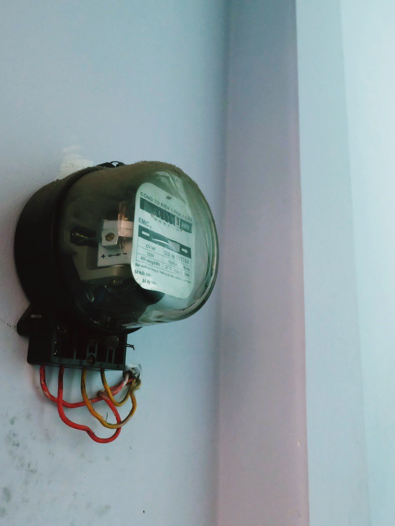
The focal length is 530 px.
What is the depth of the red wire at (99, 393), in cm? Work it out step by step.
Opposite edges: (42, 390), (126, 395)
Actual size: about 7.7 cm
Size in pixels = sqrt((126 - 42)^2 + (395 - 390)^2) = 84 px
Depth = focal length * actual size / size in pixels = 530 * 7.7 / 84 = 48.6 cm
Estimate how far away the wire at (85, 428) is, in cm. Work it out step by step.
Opposite edges: (57, 389), (119, 435)
Actual size: about 6.9 cm
Size in pixels = sqrt((119 - 57)^2 + (435 - 389)^2) = 77 px
Depth = focal length * actual size / size in pixels = 530 * 6.9 / 77 = 47.5 cm
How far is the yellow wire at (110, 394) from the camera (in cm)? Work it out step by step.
Opposite edges: (103, 370), (103, 426)
Actual size: about 5.3 cm
Size in pixels = 426 - 370 = 56 px
Depth = focal length * actual size / size in pixels = 530 * 5.3 / 56 = 50.2 cm
